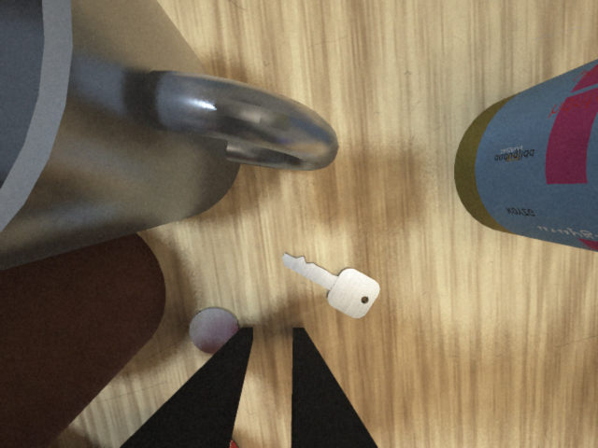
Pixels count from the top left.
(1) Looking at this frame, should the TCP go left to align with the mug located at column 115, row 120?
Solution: yes
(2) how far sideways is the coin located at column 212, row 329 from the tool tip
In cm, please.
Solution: 3.1 centimeters to the left
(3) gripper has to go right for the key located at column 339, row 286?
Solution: yes
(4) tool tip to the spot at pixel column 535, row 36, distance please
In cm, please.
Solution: 18.9 centimeters
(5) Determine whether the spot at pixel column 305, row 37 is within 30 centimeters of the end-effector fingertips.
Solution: yes
